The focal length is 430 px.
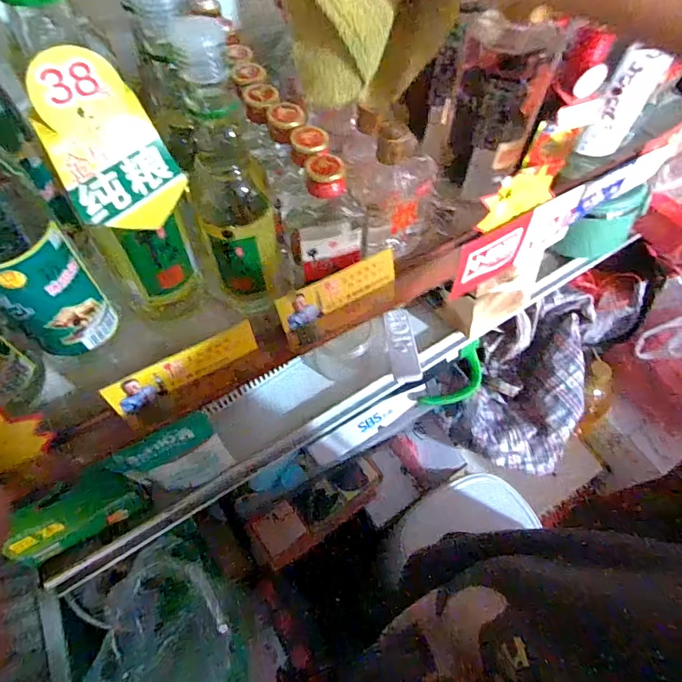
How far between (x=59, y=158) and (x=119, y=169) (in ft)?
0.093

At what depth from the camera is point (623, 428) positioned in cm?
107.7

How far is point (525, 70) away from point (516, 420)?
65.6 cm

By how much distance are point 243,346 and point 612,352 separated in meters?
1.001

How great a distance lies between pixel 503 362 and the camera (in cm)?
89.6

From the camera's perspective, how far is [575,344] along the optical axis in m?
0.831

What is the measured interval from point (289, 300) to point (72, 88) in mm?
183

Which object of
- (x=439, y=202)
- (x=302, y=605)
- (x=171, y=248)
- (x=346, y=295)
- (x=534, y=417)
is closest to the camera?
(x=171, y=248)

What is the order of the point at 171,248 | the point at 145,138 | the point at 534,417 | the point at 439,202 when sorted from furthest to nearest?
the point at 534,417, the point at 439,202, the point at 171,248, the point at 145,138

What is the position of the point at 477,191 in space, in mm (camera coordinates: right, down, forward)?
(124, -136, 394)

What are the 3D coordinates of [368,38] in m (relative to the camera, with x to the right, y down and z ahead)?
(0.017, -0.179, 0.257)

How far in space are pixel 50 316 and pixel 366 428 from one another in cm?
55.0

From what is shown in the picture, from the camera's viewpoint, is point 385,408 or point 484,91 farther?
point 385,408

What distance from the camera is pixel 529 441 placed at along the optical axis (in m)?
0.814

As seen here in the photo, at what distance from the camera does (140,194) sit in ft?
0.818

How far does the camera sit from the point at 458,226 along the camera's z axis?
1.372ft

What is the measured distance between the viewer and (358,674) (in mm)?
759

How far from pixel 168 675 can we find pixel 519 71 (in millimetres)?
690

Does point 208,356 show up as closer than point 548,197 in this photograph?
Yes

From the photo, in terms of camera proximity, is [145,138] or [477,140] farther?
[477,140]

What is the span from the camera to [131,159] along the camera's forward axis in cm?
24.5

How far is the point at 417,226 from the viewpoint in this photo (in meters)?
0.434

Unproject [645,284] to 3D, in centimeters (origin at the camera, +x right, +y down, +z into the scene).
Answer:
(60.3, -11.3, 86.1)
